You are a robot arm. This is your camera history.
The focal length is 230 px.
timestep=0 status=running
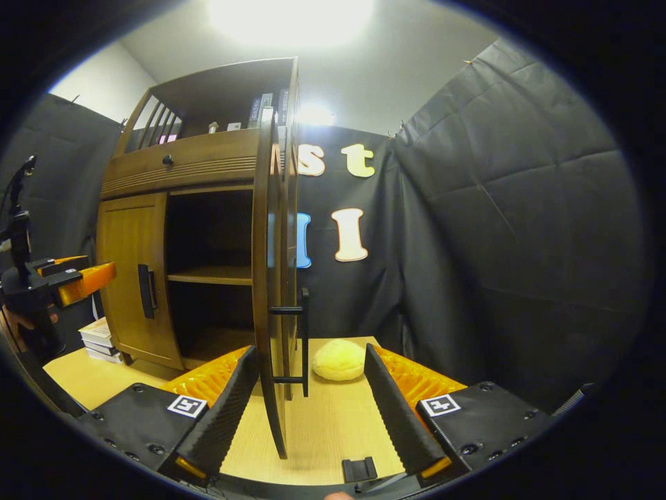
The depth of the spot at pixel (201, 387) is 7.7 centimeters.
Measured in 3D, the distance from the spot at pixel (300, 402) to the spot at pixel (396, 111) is 183.4 centimeters.
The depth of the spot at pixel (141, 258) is 37.8 centimeters.
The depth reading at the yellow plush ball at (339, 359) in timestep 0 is 56.9 centimeters.
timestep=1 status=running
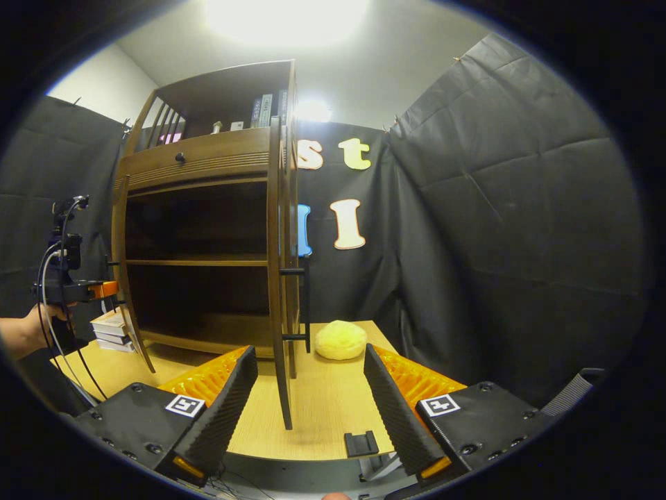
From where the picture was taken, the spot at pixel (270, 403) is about 38.7 centimeters away.
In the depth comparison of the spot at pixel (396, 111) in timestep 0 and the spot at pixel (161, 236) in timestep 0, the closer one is the spot at pixel (161, 236) in timestep 0.
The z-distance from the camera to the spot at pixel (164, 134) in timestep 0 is 59.4 centimeters.
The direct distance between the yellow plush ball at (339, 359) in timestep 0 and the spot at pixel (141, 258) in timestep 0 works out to 60.7 centimeters.
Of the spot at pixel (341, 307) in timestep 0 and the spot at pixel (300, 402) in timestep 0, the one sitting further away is the spot at pixel (341, 307) in timestep 0.
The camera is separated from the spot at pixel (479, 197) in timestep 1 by 60.2 centimeters.
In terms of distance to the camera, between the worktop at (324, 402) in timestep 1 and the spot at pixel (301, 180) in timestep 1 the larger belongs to the spot at pixel (301, 180) in timestep 1.
